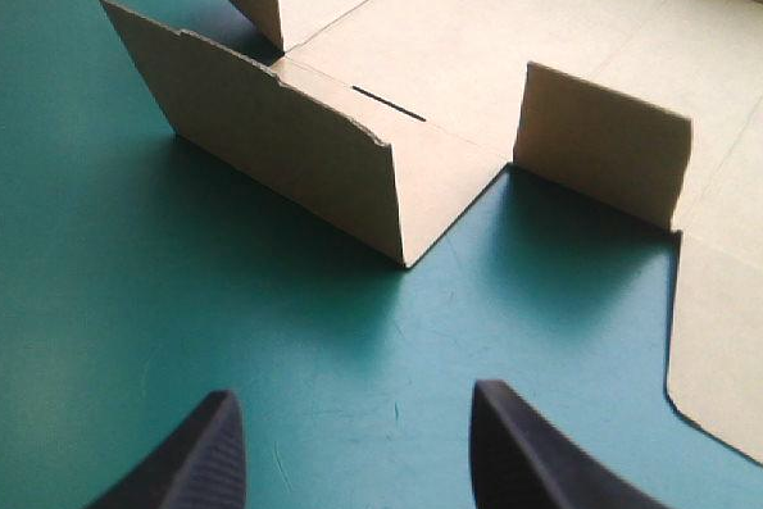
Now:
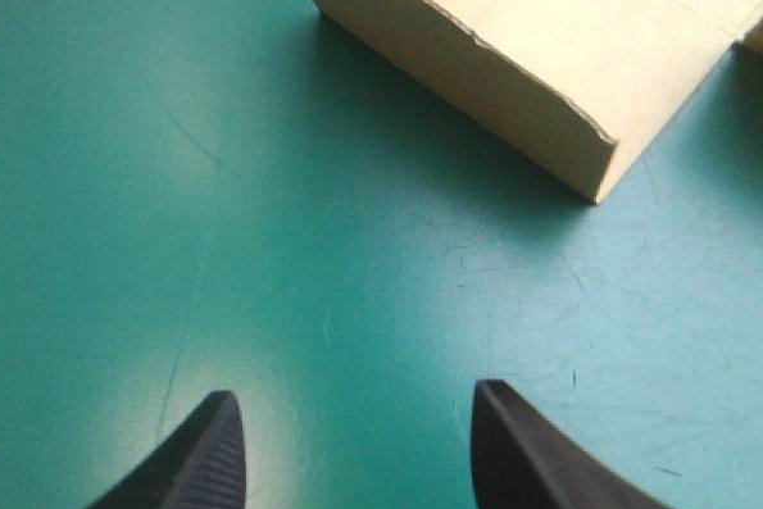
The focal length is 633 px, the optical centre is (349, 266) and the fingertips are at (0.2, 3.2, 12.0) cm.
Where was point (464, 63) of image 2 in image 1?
[280, 123]
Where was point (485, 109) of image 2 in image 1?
[307, 184]
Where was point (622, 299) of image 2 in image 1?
[436, 340]
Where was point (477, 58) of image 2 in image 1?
[285, 105]
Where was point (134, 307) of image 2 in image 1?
out of view
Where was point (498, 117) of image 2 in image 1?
[316, 186]
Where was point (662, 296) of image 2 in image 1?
[471, 337]
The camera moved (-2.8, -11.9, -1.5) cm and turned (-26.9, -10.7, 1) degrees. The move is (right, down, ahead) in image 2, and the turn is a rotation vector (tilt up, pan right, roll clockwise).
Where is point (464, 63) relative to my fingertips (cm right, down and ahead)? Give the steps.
In image 1: (280, 123)
Lens distortion: small
With the camera's turn undone = (280, 123) rotated by (26.9, 10.7, -1) degrees = (392, -257)
Parallax in y = -257 - 63 = -320 px
Pixels from centre = -257 - 266 = -523 px
Depth = (focal length × move down - pixels from centre × move ahead) / parallax = (633 × (-11.9) - (-523) × (-1.5)) / (-320) = (-7532.7 - 784.5) / (-320) = -8317.2 / (-320) = 26.0 cm
Right of the camera = (x - centre x) × depth / focal length = (464 - 349) × 26.0 / 633 = 4.7 cm
Down from the camera = (y - centre y) × depth / focal length = (63 - 266) × 26.0 / 633 = -8.3 cm
From the fingertips = (right, down, depth) - fingertips = (4.7, -8.3, 26.0) - (0.2, 3.2, 12.0) = (4.5, -11.5, 14.0) cm
Would closing now pinch that exact spot? no
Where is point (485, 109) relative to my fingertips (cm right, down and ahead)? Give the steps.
In image 1: (307, 184)
Lens distortion: small
With the camera's turn undone = (307, 184) rotated by (26.9, 10.7, -1) degrees = (427, -168)
Parallax in y = -168 - 109 = -277 px
Pixels from centre = -168 - 266 = -434 px
Depth = (focal length × move down - pixels from centre × move ahead) / parallax = (633 × (-11.9) - (-434) × (-1.5)) / (-277) = (-7532.7 - 651) / (-277) = -8183.7 / (-277) = 29.5 cm
Right of the camera = (x - centre x) × depth / focal length = (485 - 349) × 29.5 / 633 = 6.3 cm
Down from the camera = (y - centre y) × depth / focal length = (109 - 266) × 29.5 / 633 = -7.3 cm
From the fingertips = (right, down, depth) - fingertips = (6.3, -7.3, 29.5) - (0.2, 3.2, 12.0) = (6.1, -10.5, 17.5) cm
Would closing now pinch that exact spot? no
